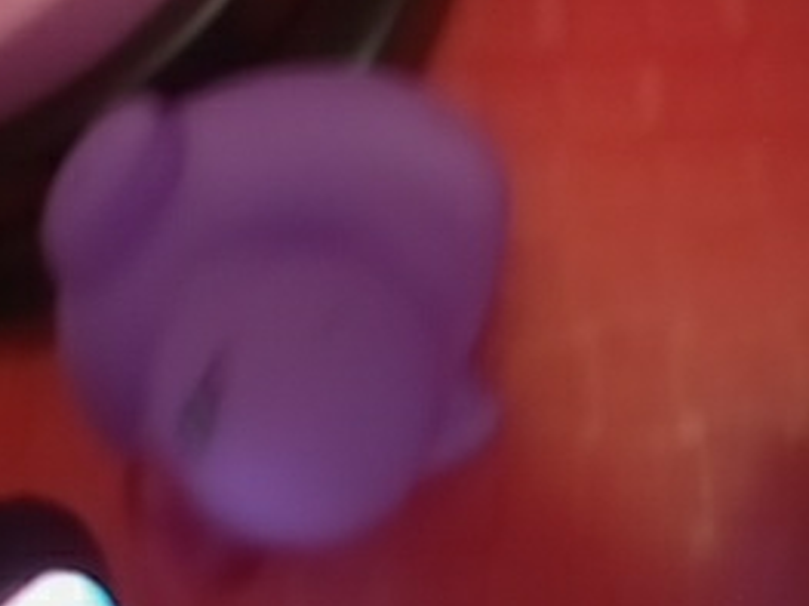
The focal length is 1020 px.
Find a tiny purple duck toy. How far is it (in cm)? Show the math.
Pixel: (275, 244)
Opposite edges: (275, 72), (275, 546)
Size in pixels = 546 - 72 = 474 px
Real size ~ 3.1 cm
Distance from the camera = focal length * real size / size in pixels = 1020 * 3.1 / 474 = 6.7 cm
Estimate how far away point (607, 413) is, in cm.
8.8
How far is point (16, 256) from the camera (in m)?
0.078
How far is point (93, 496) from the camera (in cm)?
8.9
